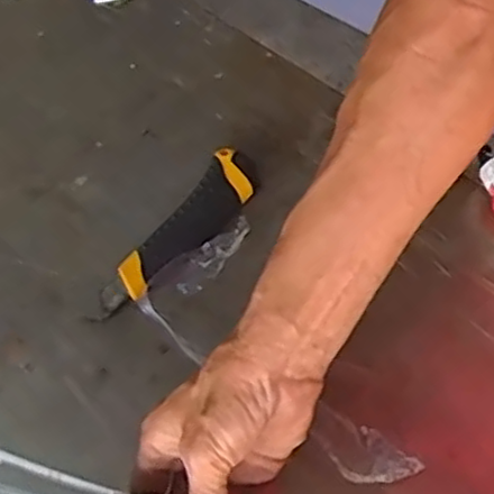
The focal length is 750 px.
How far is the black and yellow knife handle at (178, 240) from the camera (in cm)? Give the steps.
Endpoints: (244, 156), (106, 316)
True span ≈ 15.7 cm
Span in the image = √((244 − 106)² + (316 − 156)²) = 211 px
Distance from the camera = focal length × true span ÷ span in the image = 750 × 15.7 ÷ 211 = 55.8 cm
